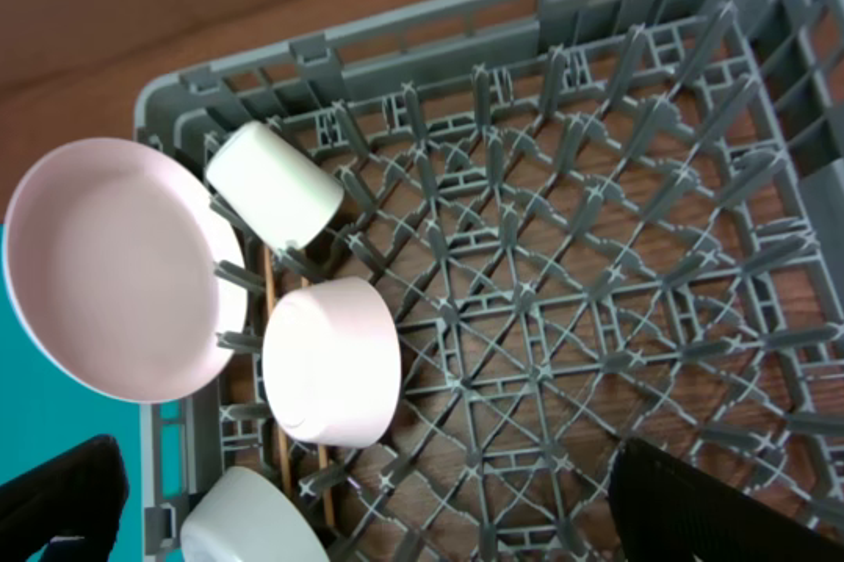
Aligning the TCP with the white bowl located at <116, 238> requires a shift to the left.
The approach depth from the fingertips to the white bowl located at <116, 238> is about 26.8 cm.
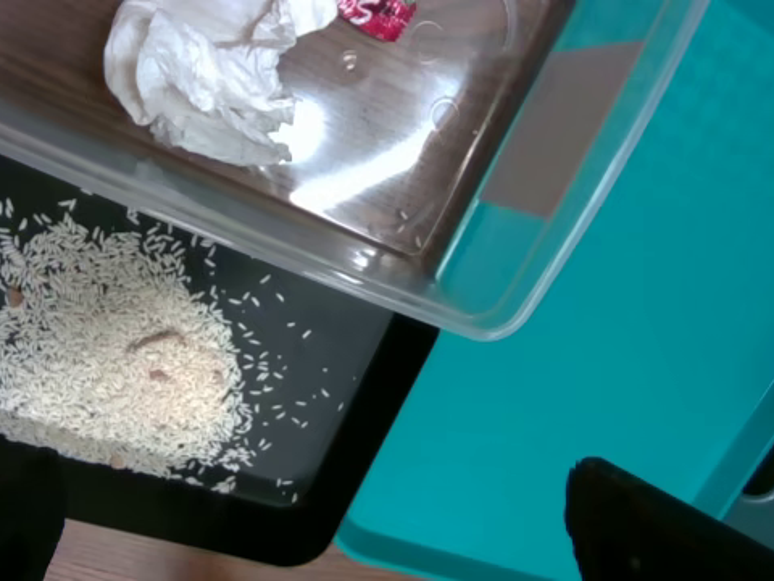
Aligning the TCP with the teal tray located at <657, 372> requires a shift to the right.
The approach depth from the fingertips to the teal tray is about 23.0 cm.
